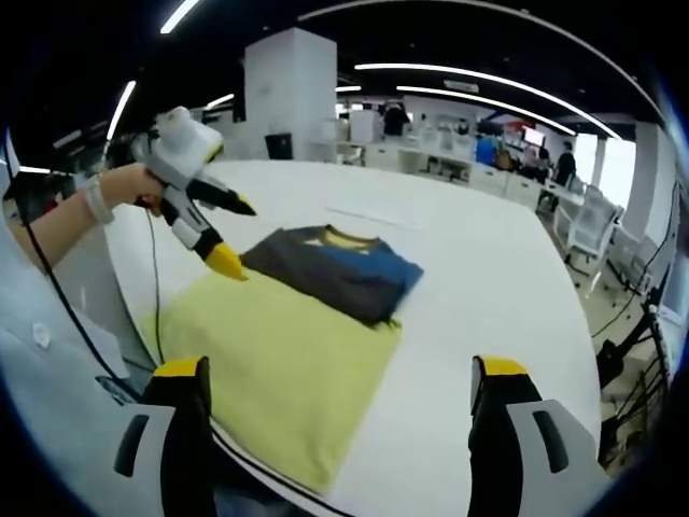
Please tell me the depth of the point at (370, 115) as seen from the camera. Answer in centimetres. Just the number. 218.6
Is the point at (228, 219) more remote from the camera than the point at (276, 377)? Yep.
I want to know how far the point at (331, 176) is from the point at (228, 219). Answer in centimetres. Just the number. 54.7
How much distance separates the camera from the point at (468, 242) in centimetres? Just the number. 50.2
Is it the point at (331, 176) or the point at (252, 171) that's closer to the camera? point at (331, 176)
